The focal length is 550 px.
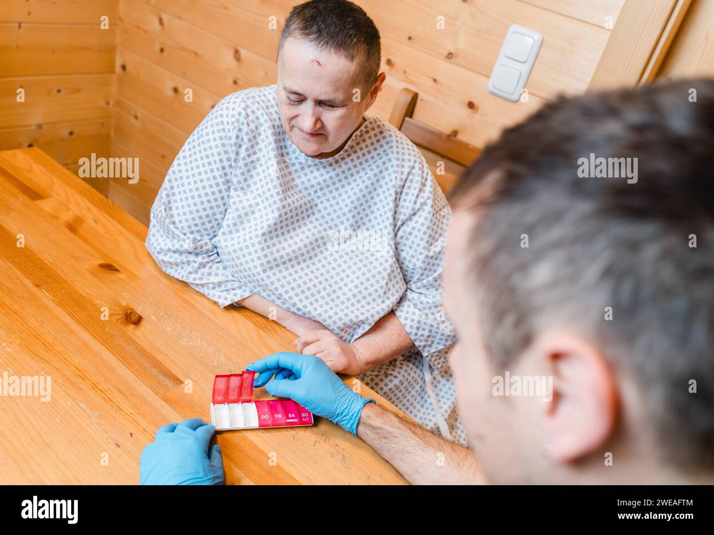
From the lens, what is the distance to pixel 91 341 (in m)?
1.02

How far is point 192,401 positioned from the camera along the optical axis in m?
0.96

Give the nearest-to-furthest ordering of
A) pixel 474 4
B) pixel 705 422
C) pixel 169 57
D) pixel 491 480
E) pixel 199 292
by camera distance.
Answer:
pixel 705 422 → pixel 491 480 → pixel 199 292 → pixel 474 4 → pixel 169 57

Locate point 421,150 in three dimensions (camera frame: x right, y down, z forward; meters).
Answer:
(0.22, -0.40, 1.87)

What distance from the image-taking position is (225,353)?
109 cm

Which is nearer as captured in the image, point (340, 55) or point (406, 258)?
point (340, 55)

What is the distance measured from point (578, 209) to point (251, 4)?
2.06m

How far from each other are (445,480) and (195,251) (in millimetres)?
744

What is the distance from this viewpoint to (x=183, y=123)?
247cm

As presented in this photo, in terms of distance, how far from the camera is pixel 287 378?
3.55 feet

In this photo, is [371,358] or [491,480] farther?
[371,358]

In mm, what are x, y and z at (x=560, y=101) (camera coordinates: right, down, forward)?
(173, -141, 465)

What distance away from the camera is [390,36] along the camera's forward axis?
1.90 m

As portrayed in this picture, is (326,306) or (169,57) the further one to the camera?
(169,57)

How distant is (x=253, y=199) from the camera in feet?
4.21

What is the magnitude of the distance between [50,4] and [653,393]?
2522 mm

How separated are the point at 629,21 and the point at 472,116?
1.68 feet

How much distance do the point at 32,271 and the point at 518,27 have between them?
1.46 m

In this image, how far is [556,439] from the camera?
1.51 feet

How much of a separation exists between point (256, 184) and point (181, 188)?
0.18 metres

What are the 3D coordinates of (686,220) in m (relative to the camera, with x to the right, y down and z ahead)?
(0.22, -0.03, 0.36)

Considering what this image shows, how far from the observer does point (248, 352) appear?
43.9 inches

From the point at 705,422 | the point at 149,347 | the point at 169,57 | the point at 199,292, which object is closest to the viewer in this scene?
the point at 705,422
